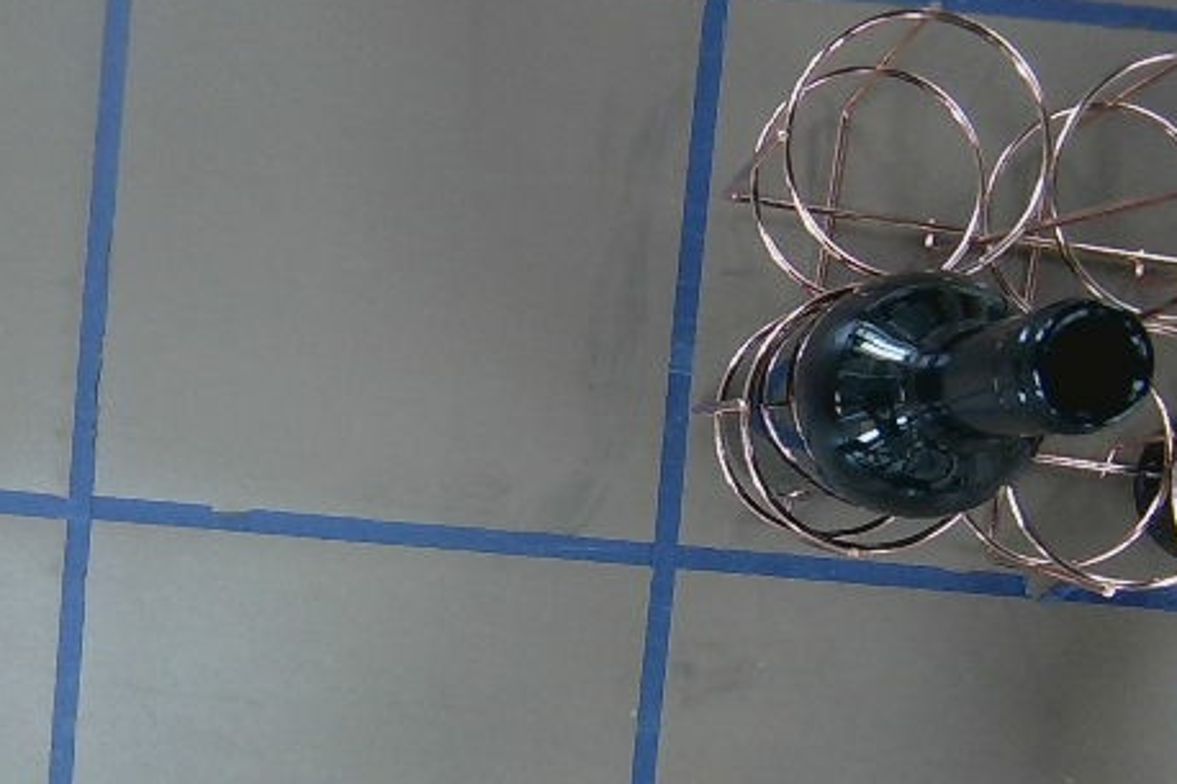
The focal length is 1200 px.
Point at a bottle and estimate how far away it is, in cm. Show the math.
Location: (916, 397)
Edges: (892, 278), (1014, 475)
Size in pixels = sqrt((1014 - 892)^2 + (475 - 278)^2) = 232 px
Physical size: about 6.5 cm
Depth = focal length * physical size / size in pixels = 1200 * 6.5 / 232 = 33.6 cm
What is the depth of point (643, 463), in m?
0.50
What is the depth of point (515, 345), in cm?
49.7
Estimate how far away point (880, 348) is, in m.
0.33
